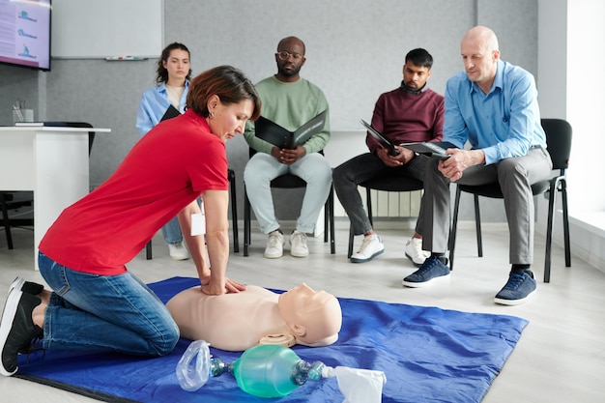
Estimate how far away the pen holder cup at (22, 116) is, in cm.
399.8
